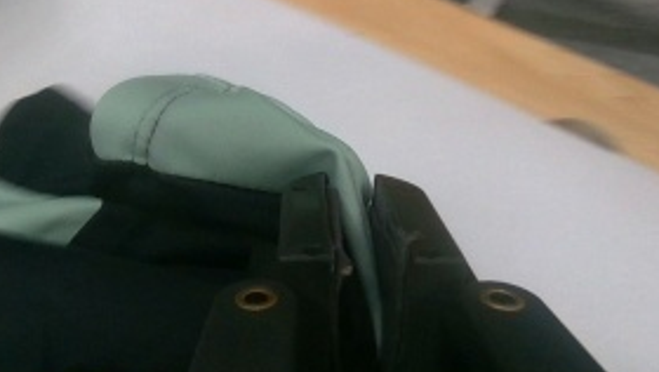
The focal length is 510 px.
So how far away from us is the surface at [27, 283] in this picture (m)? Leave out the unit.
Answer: 0.19
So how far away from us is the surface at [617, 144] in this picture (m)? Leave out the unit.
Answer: 0.32
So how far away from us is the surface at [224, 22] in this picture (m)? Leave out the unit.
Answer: 0.31
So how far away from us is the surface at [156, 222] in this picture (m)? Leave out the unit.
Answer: 0.21
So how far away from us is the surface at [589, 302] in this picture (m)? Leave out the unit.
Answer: 0.24
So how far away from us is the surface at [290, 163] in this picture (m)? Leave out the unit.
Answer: 0.15
